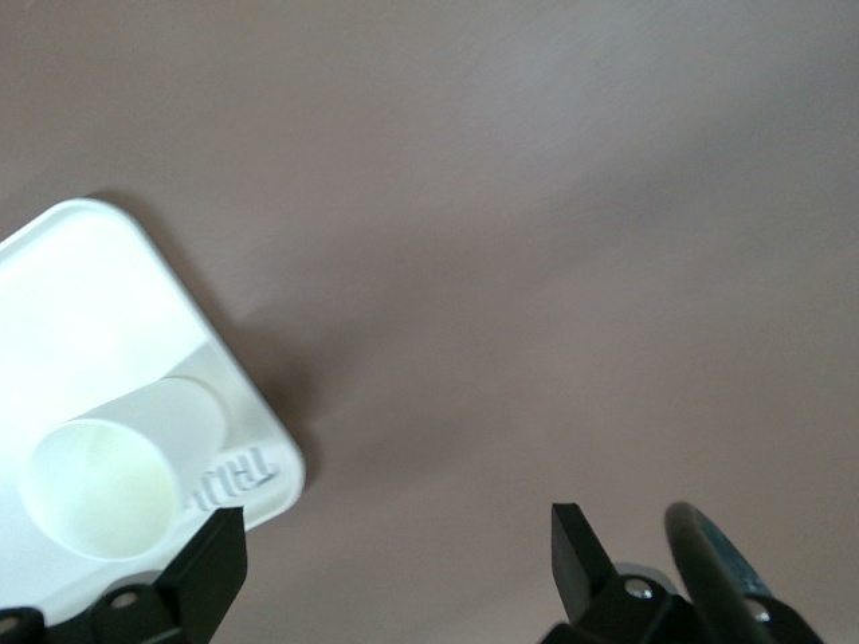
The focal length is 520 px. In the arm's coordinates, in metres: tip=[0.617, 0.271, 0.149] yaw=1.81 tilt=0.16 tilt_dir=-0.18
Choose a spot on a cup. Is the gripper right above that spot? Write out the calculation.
Cup: at (99, 497)
Where the gripper would land: (428, 359)
Error right in the picture ~ -0.161 m
Error up in the picture ~ -0.050 m
Picture right, in the arm's axes = (cos(yaw), sin(yaw)) = (cos(1.81), sin(1.81)) = (-0.237, 0.972)
Picture up, in the arm's axes = (-sin(yaw), cos(yaw)) = (-0.972, -0.237)
Move = error right * picture right + error up * picture up = -0.161 * (-0.237, 0.972) + (-0.050) * (-0.972, -0.237) = (0.087, -0.145) m
New position = tip + move = (0.617, 0.271) + (0.087, -0.145) = (0.704, 0.126) m
Distance to move = sqrt(0.087**2 + (-0.145)**2) = 0.169 m
Lined up (within 0.02 m)? 0.169 >= 0.02, so no
